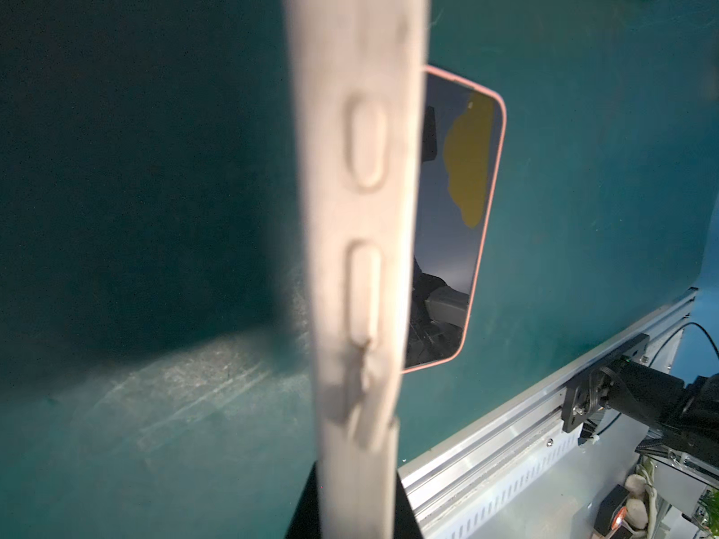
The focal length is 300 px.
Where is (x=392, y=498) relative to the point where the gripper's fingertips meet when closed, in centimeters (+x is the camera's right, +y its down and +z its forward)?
(0.7, -0.8, -2.8)

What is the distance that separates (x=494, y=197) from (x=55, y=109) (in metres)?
0.205

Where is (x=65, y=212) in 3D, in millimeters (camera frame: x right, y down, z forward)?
(-92, -17, 96)

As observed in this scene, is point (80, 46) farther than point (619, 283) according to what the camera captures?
No

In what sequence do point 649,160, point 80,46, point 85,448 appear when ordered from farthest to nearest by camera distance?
point 649,160 > point 85,448 > point 80,46

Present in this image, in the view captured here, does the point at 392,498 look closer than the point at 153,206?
Yes

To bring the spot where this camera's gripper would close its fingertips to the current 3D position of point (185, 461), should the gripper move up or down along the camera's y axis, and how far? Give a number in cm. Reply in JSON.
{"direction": "down", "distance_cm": 2.6}

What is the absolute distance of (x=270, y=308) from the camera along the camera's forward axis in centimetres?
13.6

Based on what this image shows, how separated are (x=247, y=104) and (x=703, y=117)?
0.493 m

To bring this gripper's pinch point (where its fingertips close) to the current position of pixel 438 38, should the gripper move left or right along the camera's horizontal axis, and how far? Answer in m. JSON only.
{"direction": "right", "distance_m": 0.038}

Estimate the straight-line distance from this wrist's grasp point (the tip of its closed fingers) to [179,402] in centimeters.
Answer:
8.4

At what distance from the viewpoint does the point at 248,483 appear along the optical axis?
153mm

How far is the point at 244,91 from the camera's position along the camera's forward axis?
11.3cm

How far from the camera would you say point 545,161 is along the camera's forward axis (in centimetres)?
21.7

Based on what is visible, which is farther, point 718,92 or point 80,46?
point 718,92

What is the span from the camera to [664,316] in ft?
1.489

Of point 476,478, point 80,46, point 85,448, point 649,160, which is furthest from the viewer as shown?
point 649,160

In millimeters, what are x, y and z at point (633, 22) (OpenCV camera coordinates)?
(202, -170, 232)

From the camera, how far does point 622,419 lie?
47.4 cm

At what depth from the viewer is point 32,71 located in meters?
0.086

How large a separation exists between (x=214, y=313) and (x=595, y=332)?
15.78 inches

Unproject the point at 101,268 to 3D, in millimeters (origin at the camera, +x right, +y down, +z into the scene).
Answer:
(-87, 0, 103)

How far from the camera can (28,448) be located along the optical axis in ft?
0.342

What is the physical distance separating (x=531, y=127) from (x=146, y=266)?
0.226m

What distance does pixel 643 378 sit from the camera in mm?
343

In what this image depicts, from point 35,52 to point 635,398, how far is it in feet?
1.696

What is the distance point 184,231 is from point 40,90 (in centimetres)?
4.9
